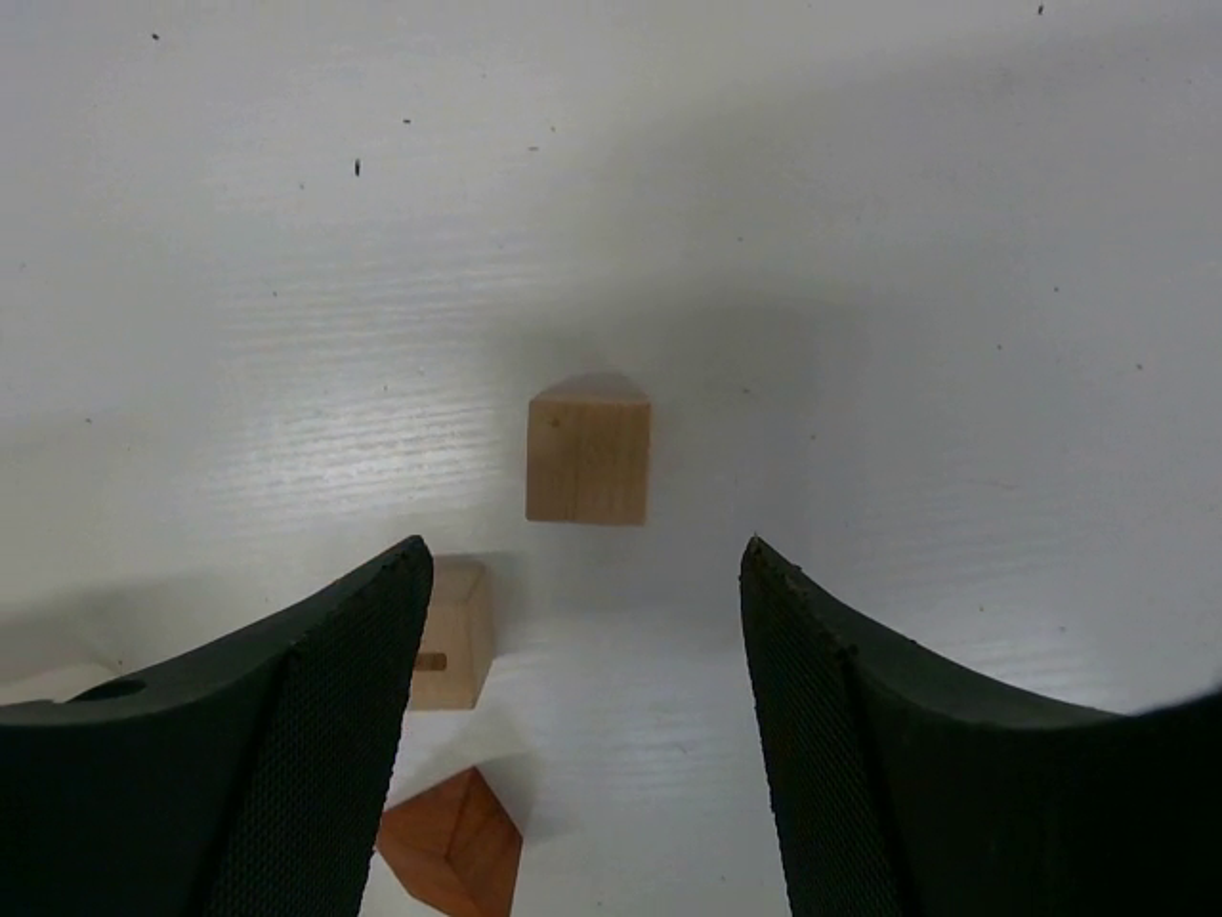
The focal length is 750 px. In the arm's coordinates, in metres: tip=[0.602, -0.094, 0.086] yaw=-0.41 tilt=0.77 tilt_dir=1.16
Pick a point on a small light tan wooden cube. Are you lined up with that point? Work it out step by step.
Small light tan wooden cube: pixel (455, 654)
Spot straight below the gripper: (586, 517)
Gap right in the image ≈ -0.033 m
Gap up in the image ≈ -0.036 m
Image right, in the arm's axes = (cos(yaw), sin(yaw)) = (cos(-0.41), sin(-0.41)) = (0.917, -0.399)
Image up, in the arm's axes = (-sin(yaw), cos(yaw)) = (0.399, 0.917)
Move = gap right · image right + gap up · image up = -0.033 · (0.917, -0.399) + (-0.036) · (0.399, 0.917) = (-0.045, -0.020) m
Target = tip + move = (0.602, -0.094) + (-0.045, -0.020) = (0.557, -0.114) m
Length of the move = √((-0.045)² + (-0.020)²) = 0.049 m
Lined up (within 0.02 m)? 0.049 ≥ 0.02, so no
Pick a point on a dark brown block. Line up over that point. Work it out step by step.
Dark brown block: pixel (451, 845)
Spot straight below the gripper: (586, 517)
Gap right in the image ≈ -0.036 m
Gap up in the image ≈ -0.091 m
Image right, in the arm's axes = (cos(yaw), sin(yaw)) = (cos(-0.41), sin(-0.41)) = (0.917, -0.399)
Image up, in the arm's axes = (-sin(yaw), cos(yaw)) = (0.399, 0.917)
Move = gap right · image right + gap up · image up = -0.036 · (0.917, -0.399) + (-0.091) · (0.399, 0.917) = (-0.069, -0.069) m
Target = tip + move = (0.602, -0.094) + (-0.069, -0.069) = (0.533, -0.163) m
Length of the move = √((-0.069)² + (-0.069)²) = 0.098 m
Already lined up (within 0.02 m)? 0.098 ≥ 0.02, so no
